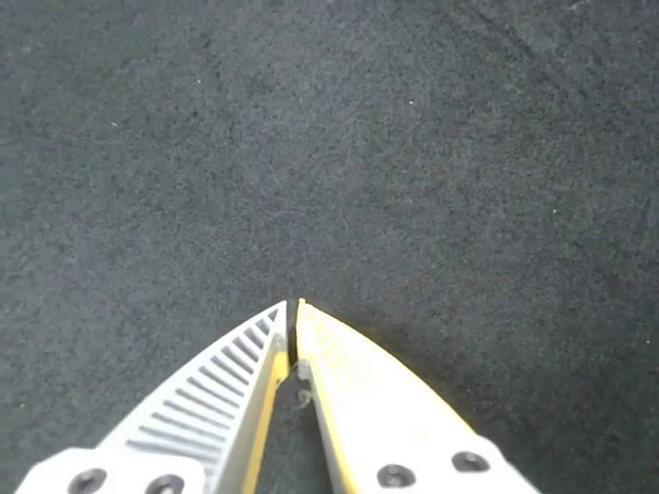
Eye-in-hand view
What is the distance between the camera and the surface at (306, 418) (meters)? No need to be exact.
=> roughly 0.14 m
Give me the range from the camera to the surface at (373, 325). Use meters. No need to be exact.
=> roughly 0.15 m
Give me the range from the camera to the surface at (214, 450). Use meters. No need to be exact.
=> roughly 0.08 m
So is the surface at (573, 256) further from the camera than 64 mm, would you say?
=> yes
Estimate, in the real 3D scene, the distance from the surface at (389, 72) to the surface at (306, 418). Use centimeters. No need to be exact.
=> roughly 12 cm
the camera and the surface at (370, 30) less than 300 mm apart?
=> yes
